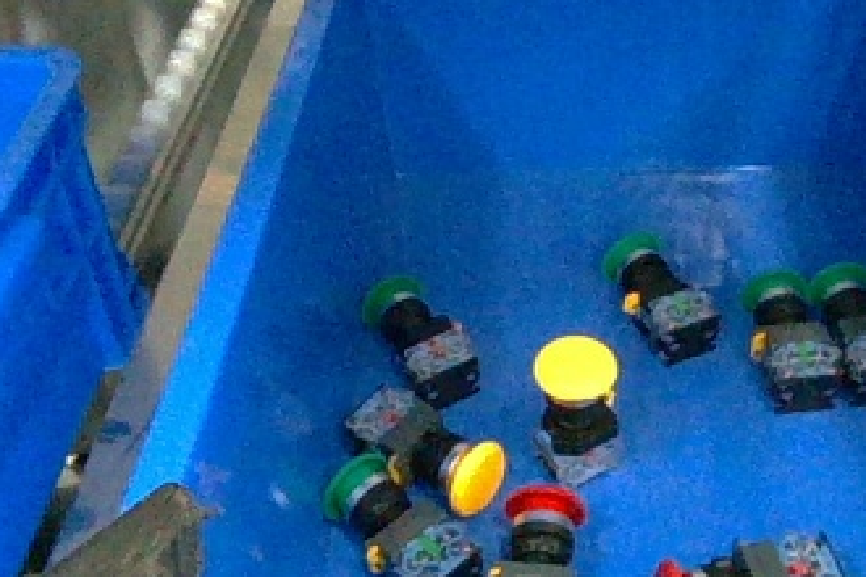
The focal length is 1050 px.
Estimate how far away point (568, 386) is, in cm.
51.9
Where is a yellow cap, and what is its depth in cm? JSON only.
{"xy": [578, 368], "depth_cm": 52.7}
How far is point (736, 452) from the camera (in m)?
0.56
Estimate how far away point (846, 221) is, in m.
0.70
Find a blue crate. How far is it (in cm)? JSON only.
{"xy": [770, 95], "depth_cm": 73.2}
